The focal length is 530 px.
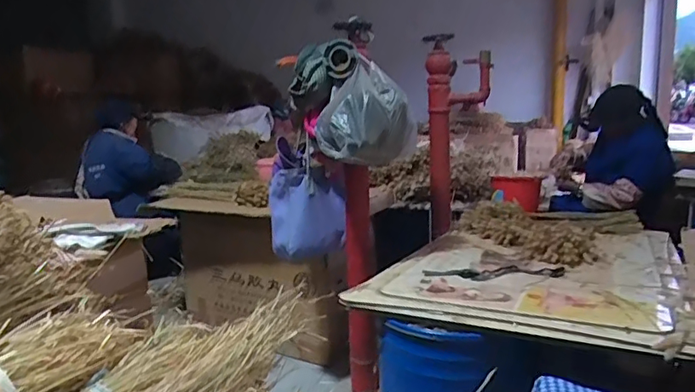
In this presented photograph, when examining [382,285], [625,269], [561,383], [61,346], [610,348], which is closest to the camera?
[561,383]

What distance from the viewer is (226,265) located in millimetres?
2121

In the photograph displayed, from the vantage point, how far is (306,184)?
1650 millimetres

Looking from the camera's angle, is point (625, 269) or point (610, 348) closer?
point (610, 348)

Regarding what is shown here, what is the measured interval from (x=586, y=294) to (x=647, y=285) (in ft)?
0.668

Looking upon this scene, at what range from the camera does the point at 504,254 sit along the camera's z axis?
1.582m

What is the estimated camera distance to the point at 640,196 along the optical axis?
232.9 cm

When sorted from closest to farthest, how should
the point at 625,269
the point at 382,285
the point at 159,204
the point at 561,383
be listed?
the point at 561,383
the point at 382,285
the point at 625,269
the point at 159,204

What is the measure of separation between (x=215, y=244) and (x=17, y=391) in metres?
1.551

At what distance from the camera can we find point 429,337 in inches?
43.38

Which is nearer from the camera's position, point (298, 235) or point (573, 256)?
point (573, 256)

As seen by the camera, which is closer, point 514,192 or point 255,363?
point 255,363

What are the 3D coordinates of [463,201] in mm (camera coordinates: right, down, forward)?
(552, 26, 2526)

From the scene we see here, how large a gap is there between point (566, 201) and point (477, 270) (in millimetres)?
1367

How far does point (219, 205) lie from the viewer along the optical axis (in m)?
2.094

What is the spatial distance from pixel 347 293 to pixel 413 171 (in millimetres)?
1427

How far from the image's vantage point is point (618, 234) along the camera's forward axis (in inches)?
71.00

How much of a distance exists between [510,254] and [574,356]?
1.951 feet

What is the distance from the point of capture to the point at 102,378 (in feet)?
2.146

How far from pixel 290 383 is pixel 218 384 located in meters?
1.366

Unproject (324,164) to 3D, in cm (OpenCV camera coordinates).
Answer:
(-7.4, -9.9, 169.2)

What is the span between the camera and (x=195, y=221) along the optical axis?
2089 mm

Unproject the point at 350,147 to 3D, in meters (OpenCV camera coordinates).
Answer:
(0.008, -0.132, 1.438)
